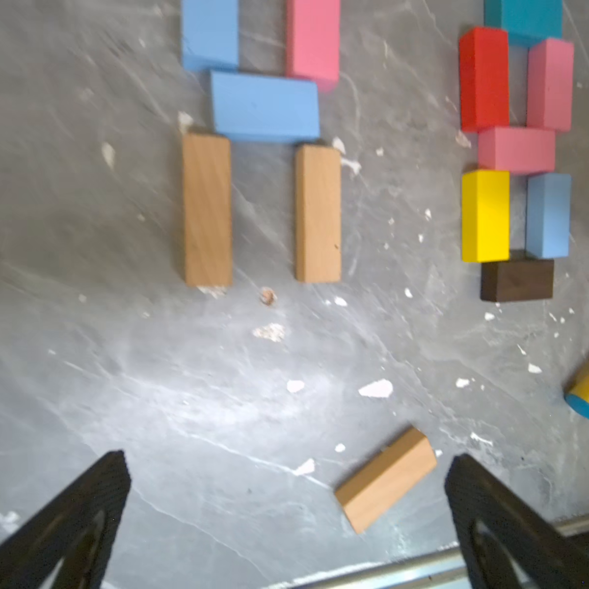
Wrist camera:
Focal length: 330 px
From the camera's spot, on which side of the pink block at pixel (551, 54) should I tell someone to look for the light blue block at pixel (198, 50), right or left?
Left.
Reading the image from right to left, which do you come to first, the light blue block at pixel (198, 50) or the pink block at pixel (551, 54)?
The pink block.
